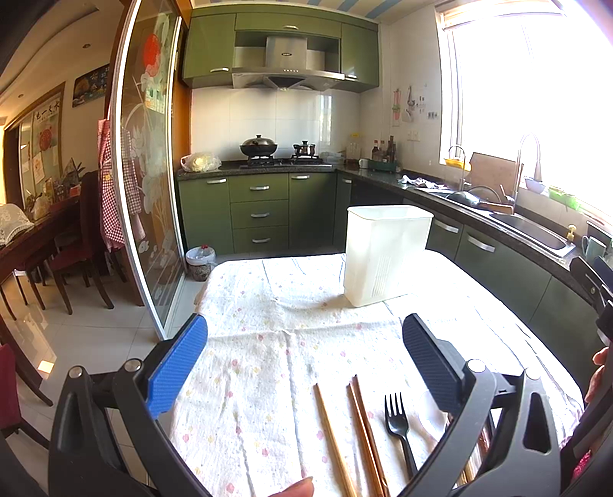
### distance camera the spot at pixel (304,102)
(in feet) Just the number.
6.8

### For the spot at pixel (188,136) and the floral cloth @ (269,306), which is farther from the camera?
spot at pixel (188,136)

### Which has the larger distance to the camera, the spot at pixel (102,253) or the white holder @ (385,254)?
spot at pixel (102,253)

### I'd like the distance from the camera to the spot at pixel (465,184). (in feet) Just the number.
3.7

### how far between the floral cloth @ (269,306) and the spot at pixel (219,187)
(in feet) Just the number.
5.1

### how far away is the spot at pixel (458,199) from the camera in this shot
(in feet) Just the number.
3.1

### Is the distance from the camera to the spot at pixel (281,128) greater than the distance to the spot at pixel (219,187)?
Yes

